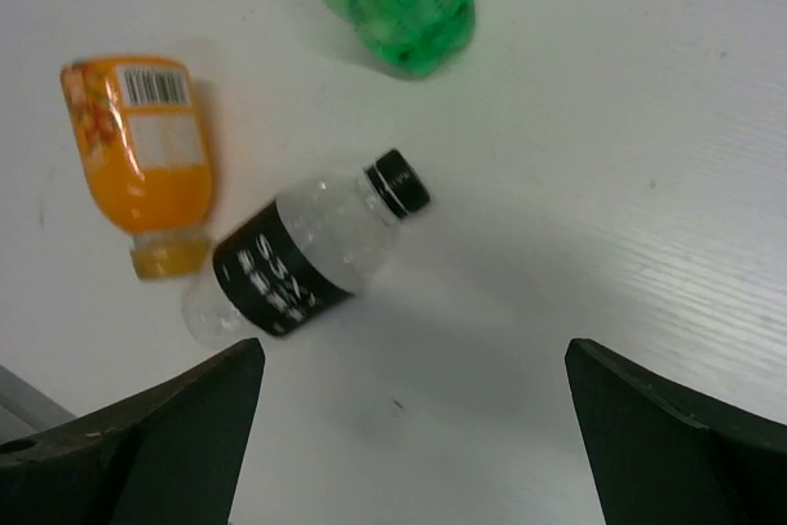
Working left-to-right across the frame, which of the green bottle @ (409,5) and the orange bottle @ (138,135) gets handled last, the green bottle @ (409,5) or the orange bottle @ (138,135)? the green bottle
Sorting detections by x descending, would the orange bottle @ (138,135) come after or before an object sitting exactly at the image centre? after
